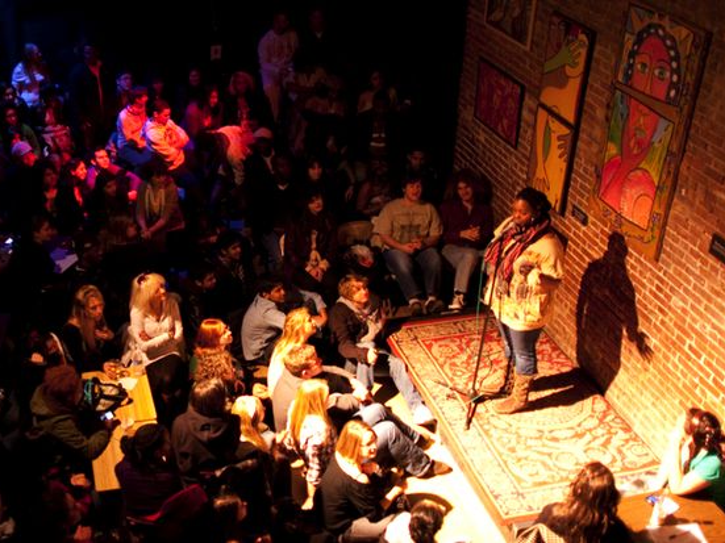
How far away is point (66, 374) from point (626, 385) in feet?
13.4

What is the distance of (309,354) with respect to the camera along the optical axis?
6.09 metres

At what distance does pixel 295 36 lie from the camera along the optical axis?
10.2 meters

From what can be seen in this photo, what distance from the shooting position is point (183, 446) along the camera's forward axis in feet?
18.2

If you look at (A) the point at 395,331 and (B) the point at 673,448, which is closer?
(B) the point at 673,448

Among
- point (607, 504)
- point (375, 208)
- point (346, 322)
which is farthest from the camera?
point (375, 208)

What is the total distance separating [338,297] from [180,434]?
240 centimetres

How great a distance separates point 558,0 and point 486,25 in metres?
1.28

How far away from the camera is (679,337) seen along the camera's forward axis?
19.6 feet

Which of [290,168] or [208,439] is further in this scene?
[290,168]

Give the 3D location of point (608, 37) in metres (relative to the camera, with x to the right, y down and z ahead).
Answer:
(1.80, -1.71, 6.33)

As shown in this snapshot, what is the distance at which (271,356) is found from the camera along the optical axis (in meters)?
6.67

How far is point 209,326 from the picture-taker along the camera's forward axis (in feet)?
20.7

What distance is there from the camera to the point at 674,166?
578 cm

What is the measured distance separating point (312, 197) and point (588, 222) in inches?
95.4

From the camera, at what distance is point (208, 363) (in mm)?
6236

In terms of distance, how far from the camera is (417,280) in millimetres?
7913

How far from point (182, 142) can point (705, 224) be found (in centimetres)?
562

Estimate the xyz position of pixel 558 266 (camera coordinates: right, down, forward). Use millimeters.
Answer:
(1337, -36, 5907)

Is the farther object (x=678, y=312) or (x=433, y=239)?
(x=433, y=239)

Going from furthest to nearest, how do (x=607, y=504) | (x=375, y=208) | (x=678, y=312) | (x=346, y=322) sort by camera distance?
(x=375, y=208) > (x=346, y=322) > (x=678, y=312) > (x=607, y=504)

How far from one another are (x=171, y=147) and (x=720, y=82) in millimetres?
5673

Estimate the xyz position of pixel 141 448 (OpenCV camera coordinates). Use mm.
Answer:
(-1303, 1047, 5090)
